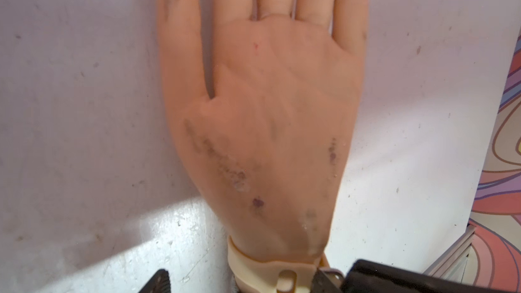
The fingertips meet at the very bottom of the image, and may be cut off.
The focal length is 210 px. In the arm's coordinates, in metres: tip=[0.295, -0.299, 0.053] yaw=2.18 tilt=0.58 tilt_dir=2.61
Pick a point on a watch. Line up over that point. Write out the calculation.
Watch: at (270, 279)
Where the gripper would land: (202, 238)
Gap right in the image ~ 0.021 m
Gap up in the image ~ -0.008 m
Image right, in the arm's axes = (cos(yaw), sin(yaw)) = (cos(2.18), sin(2.18)) = (-0.572, 0.820)
Image up, in the arm's axes = (-sin(yaw), cos(yaw)) = (-0.820, -0.572)
Move = gap right * image right + gap up * image up = 0.021 * (-0.572, 0.820) + (-0.008) * (-0.820, -0.572) = (-0.005, 0.022) m
Target = tip + move = (0.295, -0.299) + (-0.005, 0.022) = (0.290, -0.277) m
Distance to move = sqrt((-0.005)**2 + 0.022**2) = 0.023 m
Already lined up (within 0.02 m)? 0.023 >= 0.02, so no
